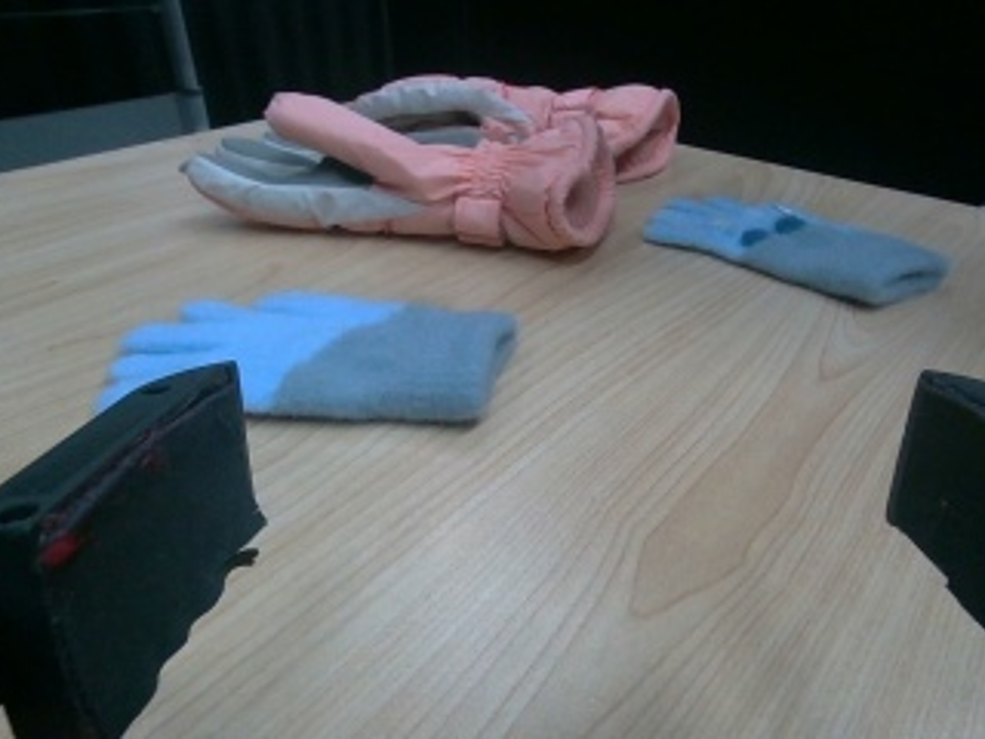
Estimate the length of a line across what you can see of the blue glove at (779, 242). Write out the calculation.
Actual size: about 13.3 cm
Edge pixels: (663, 209), (935, 287)
Size in pixels = sqrt((935 - 663)^2 + (287 - 209)^2) = 283 px
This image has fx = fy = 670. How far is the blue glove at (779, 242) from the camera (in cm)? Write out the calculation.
Distance = focal length * actual size / size in pixels = 670 * 13.3 / 283 = 31.5 cm
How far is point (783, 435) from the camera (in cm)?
21.0
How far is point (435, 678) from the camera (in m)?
0.14
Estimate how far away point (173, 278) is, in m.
0.30
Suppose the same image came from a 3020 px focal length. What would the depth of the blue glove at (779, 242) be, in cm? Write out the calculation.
Distance = focal length * actual size / size in pixels = 3020 * 13.3 / 283 = 141.9 cm
